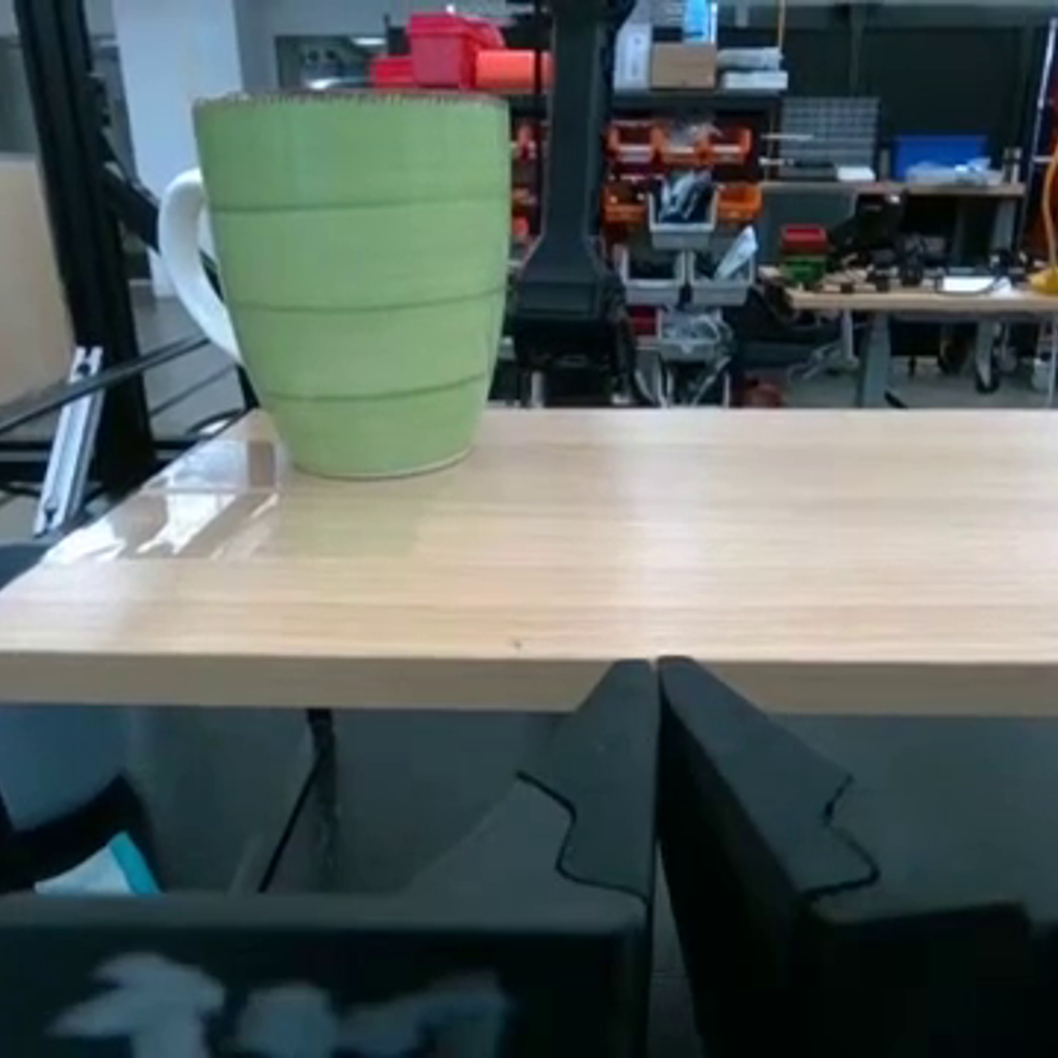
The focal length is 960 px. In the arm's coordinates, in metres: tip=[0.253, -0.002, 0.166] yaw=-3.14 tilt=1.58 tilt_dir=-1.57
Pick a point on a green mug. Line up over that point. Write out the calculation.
Green mug: pixel (354, 189)
Where the gripper would land: (640, 943)
Error right in the picture ≈ -0.062 m
Error up in the picture ≈ 0.166 m
Picture right, in the arm's axes = (cos(yaw), sin(yaw)) = (cos(-3.14), sin(-3.14)) = (-1.000, -0.002)
Picture up, in the arm's axes = (-sin(yaw), cos(yaw)) = (0.002, -1.000)
Move = error right × picture right + error up × picture up = -0.062 × (-1.000, -0.002) + 0.166 × (0.002, -1.000) = (0.062, -0.166) m
Target = tip + move = (0.253, -0.002) + (0.062, -0.166) = (0.315, -0.168) m
Distance to move = √(0.062² + (-0.166)²) = 0.177 m
Lined up to begin with (within 0.02 m)? 0.177 ≥ 0.02, so no
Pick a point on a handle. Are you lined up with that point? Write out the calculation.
Handle: pixel (189, 263)
Where the gripper would land: (640, 943)
Error right in the picture ≈ -0.131 m
Error up in the picture ≈ 0.226 m
Picture right, in the arm's axes = (cos(yaw), sin(yaw)) = (cos(-3.14), sin(-3.14)) = (-1.000, -0.002)
Picture up, in the arm's axes = (-sin(yaw), cos(yaw)) = (0.002, -1.000)
Move = error right × picture right + error up × picture up = -0.131 × (-1.000, -0.002) + 0.226 × (0.002, -1.000) = (0.131, -0.226) m
Target = tip + move = (0.253, -0.002) + (0.131, -0.226) = (0.384, -0.228) m
Distance to move = √(0.131² + (-0.226)²) = 0.261 m
Lined up (within 0.02 m)? 0.261 ≥ 0.02, so no
